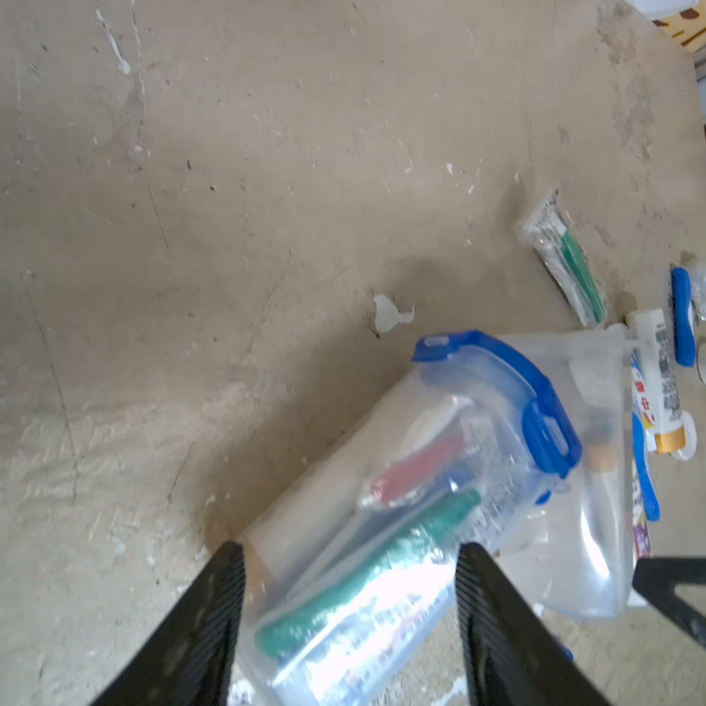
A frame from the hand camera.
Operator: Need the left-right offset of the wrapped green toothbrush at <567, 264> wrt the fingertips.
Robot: Right: 16 cm.
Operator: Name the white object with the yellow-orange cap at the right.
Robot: a small tube, like toothpaste
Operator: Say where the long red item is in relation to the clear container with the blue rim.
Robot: inside the container
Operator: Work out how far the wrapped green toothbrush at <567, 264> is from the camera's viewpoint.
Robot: 31 cm.
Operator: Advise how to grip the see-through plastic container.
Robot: gently, without squashing its sides
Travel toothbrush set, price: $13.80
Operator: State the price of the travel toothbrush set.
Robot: $13.80
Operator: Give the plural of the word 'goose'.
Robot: The plural of 'goose' is 'geese'.
